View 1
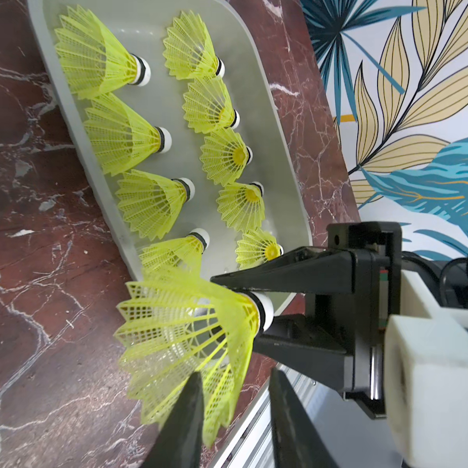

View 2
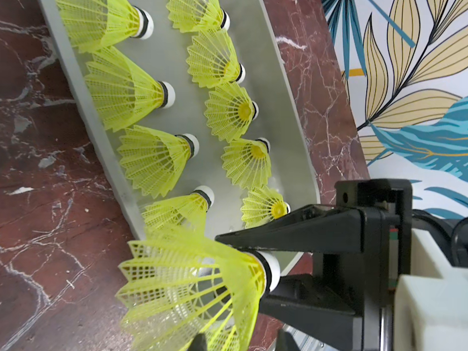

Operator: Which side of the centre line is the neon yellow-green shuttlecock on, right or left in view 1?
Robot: left
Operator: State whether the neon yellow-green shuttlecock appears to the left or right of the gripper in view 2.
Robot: left
